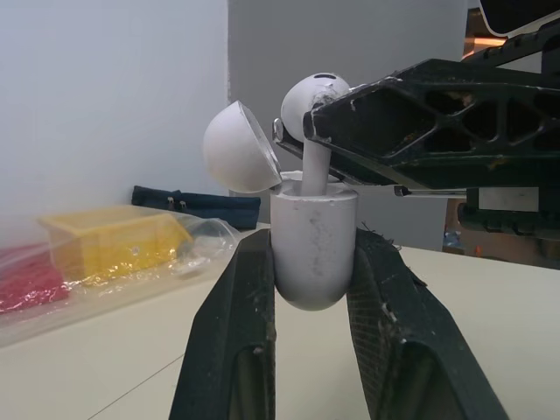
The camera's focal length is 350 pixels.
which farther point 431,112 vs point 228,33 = point 228,33
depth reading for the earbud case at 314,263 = 7.7 centimetres
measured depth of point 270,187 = 8.4 centimetres
